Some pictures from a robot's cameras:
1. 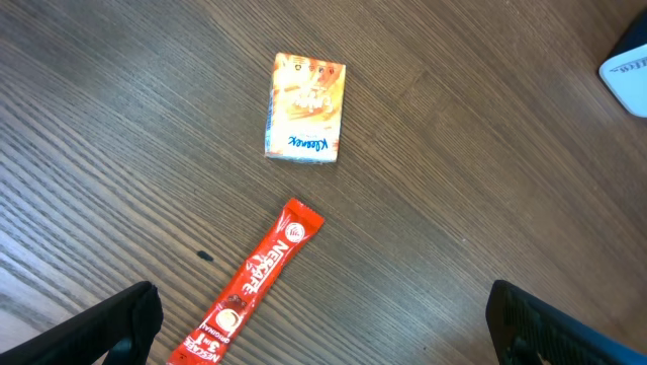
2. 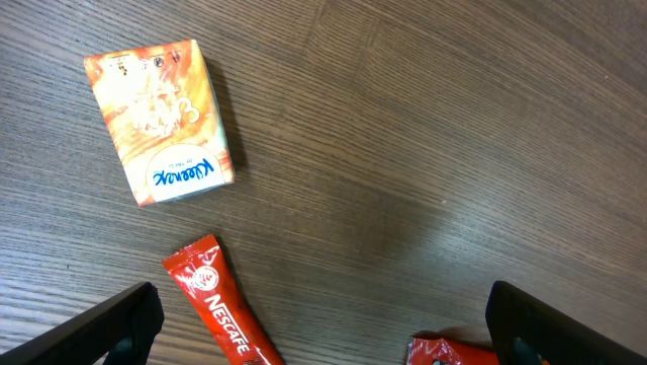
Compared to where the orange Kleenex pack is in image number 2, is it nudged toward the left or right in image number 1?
right
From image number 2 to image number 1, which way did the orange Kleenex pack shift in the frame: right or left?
right
